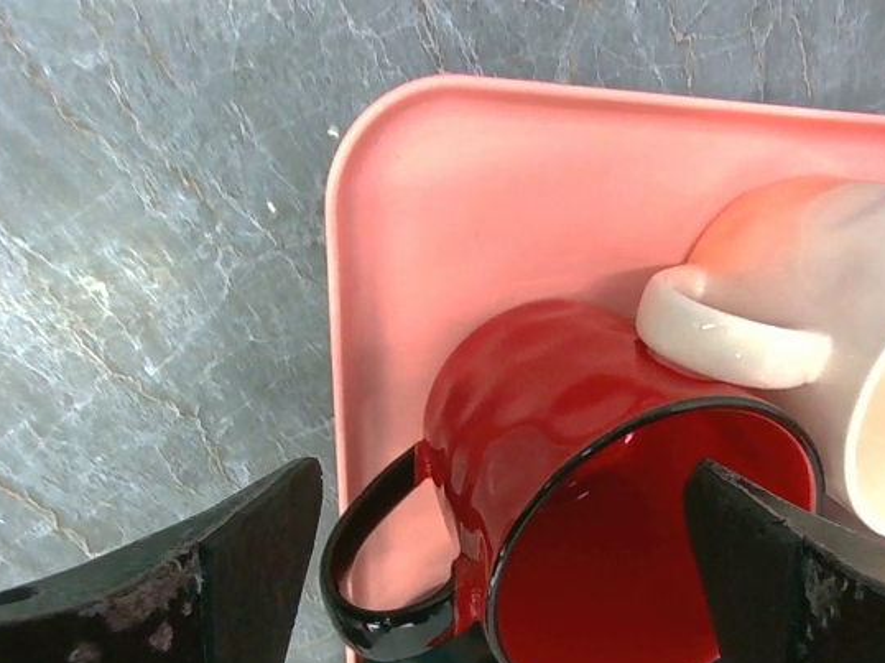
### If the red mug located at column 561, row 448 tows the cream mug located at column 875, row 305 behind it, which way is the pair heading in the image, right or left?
Left.

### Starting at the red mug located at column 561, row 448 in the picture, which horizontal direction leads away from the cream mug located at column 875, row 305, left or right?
Left.

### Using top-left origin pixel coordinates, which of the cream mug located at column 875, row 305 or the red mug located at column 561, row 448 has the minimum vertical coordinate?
The cream mug.

